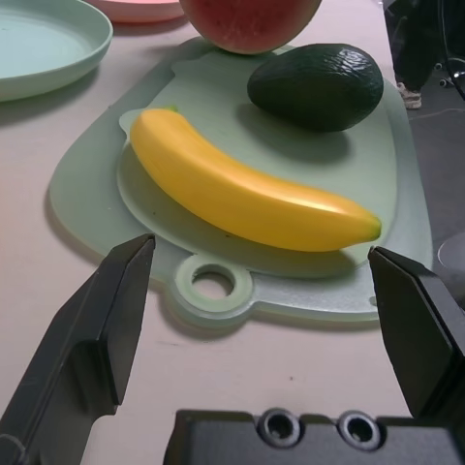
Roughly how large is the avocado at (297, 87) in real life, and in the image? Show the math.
Actual span ≈ 9.0 cm
Edge pixels: (247, 87), (383, 87)
Apparent span = 383 − 247 = 136 px
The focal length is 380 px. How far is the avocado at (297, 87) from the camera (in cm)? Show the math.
Depth = focal length × actual span ÷ apparent span = 380 × 9.0 ÷ 136 = 25.1 cm
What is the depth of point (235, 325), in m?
0.158
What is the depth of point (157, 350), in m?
0.146
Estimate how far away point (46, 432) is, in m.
0.065
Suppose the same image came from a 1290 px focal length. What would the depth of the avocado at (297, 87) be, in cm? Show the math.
Depth = focal length × actual span ÷ apparent span = 1290 × 9.0 ÷ 136 = 85.4 cm
